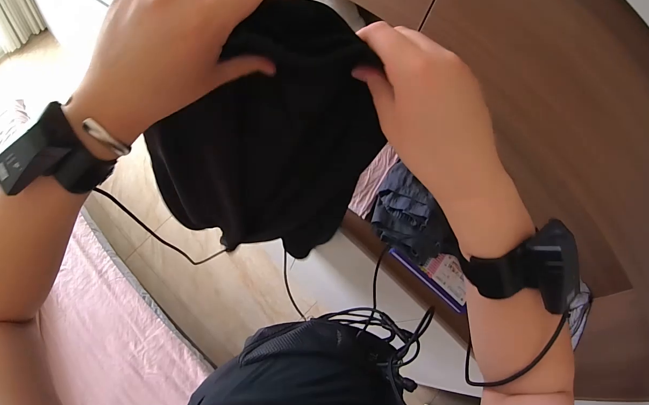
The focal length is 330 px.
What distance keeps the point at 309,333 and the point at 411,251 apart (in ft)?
1.14

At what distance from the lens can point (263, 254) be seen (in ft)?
4.98

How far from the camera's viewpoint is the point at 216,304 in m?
1.41

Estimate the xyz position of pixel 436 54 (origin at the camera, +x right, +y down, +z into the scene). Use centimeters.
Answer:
(7.7, -10.1, 19.8)

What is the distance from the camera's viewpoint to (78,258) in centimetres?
89.1

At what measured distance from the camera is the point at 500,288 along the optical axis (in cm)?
22.5

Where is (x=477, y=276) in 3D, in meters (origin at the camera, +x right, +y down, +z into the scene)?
(0.124, 0.056, 0.240)

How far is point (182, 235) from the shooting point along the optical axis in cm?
150.5

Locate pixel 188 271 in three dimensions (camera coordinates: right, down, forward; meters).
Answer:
(-0.626, 0.311, 1.403)

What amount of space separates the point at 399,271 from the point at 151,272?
1.16m

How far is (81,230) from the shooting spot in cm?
92.9

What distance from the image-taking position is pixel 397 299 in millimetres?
1773

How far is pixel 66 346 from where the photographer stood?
76.2 centimetres

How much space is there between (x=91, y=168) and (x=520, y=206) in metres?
0.31

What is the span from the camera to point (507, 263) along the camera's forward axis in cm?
21.8

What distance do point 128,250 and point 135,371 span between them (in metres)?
0.77
